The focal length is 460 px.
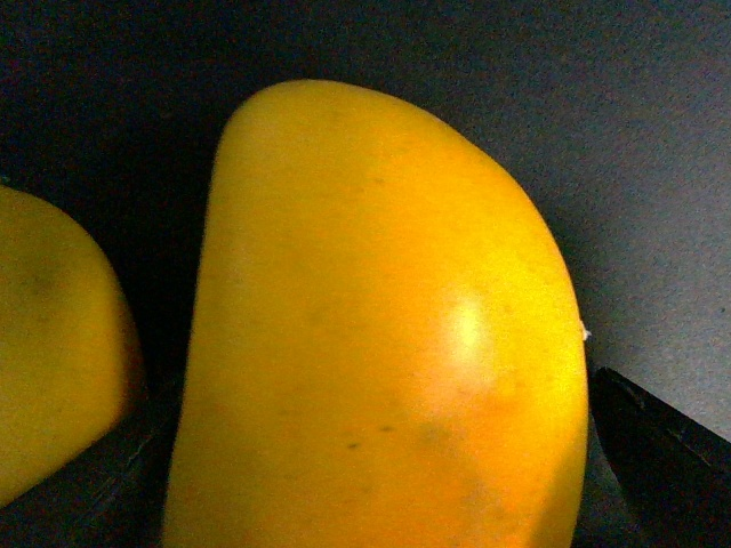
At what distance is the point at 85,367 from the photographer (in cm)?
7.6

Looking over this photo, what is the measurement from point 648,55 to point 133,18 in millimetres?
108

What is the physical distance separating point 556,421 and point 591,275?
44mm

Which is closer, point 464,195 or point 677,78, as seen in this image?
point 464,195

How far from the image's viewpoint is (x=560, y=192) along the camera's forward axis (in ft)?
0.314

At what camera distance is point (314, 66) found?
0.314ft

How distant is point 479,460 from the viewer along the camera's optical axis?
60 millimetres

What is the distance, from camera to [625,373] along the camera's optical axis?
101 mm

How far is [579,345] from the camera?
0.243 ft

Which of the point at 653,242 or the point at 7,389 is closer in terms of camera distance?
the point at 7,389

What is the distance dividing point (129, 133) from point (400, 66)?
6.2 centimetres

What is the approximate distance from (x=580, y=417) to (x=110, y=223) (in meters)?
0.105

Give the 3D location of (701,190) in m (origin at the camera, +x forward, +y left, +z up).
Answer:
(0.093, -0.069, 0.019)

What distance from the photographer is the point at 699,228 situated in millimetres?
94

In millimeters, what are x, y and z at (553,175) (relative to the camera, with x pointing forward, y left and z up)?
(95, -40, 22)

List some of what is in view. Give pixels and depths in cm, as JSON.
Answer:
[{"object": "mango", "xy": [377, 331], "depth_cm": 5.9}]

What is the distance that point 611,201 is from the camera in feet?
0.312
